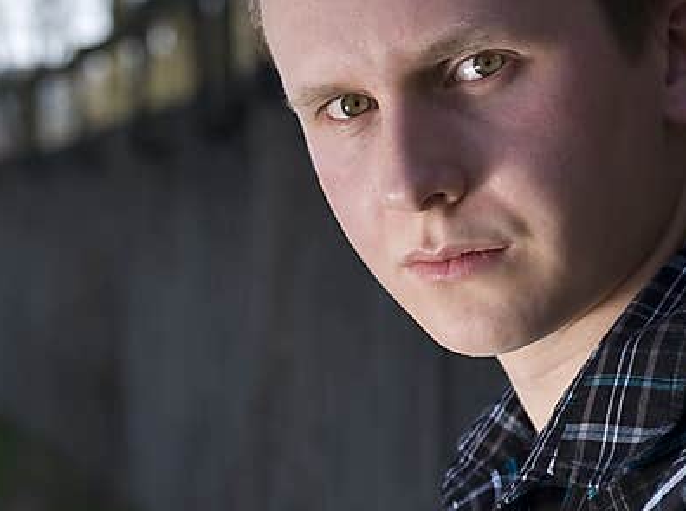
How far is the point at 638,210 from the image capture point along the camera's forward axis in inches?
66.3

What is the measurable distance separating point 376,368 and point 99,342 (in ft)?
21.1

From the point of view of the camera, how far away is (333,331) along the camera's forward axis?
18.1ft

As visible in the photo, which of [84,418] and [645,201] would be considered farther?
[84,418]

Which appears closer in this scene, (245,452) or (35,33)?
(245,452)

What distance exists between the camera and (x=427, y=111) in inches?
64.3

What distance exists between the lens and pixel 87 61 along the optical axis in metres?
11.2

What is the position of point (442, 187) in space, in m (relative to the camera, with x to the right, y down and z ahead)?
(0.09, -0.06, 1.63)

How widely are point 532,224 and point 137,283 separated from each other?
27.6 feet

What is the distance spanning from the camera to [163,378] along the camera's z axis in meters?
9.23

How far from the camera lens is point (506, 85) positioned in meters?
1.63

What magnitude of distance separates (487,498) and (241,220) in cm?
542

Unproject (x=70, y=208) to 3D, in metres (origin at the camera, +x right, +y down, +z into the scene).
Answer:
(-1.77, -0.30, 11.83)

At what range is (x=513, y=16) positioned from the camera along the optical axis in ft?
5.26

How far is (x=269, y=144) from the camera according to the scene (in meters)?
6.17

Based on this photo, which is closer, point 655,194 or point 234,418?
point 655,194

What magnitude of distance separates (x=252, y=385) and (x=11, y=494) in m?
4.71

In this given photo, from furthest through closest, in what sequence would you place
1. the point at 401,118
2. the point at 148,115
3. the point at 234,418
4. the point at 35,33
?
1. the point at 35,33
2. the point at 148,115
3. the point at 234,418
4. the point at 401,118

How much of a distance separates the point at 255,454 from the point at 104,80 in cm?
443

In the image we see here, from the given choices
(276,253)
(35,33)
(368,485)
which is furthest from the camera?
(35,33)

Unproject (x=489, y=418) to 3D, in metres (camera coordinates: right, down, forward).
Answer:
(0.16, 0.17, 1.99)

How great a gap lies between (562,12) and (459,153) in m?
0.15

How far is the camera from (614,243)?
1.66m
